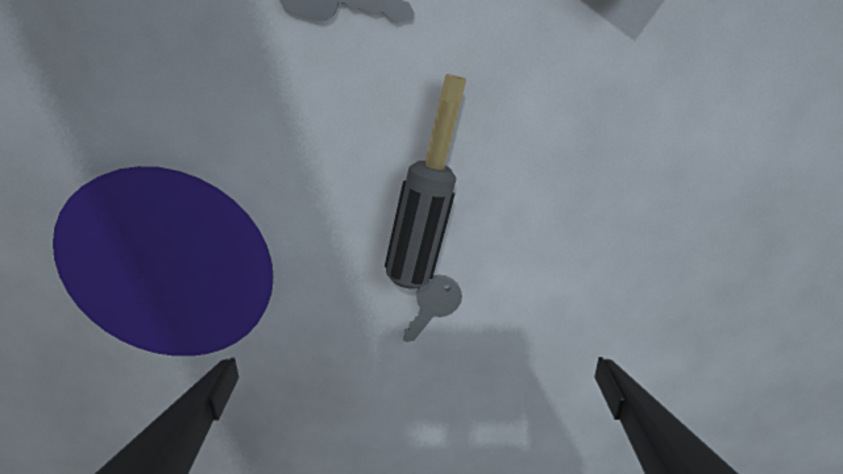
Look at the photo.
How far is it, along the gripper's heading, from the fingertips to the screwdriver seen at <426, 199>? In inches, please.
roughly 4 in

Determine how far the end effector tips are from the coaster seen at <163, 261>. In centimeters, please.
roughly 17 cm

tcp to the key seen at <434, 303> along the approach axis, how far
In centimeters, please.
roughly 11 cm

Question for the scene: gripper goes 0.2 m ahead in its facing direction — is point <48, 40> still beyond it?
no

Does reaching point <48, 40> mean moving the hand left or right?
left

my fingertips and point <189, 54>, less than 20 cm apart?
yes

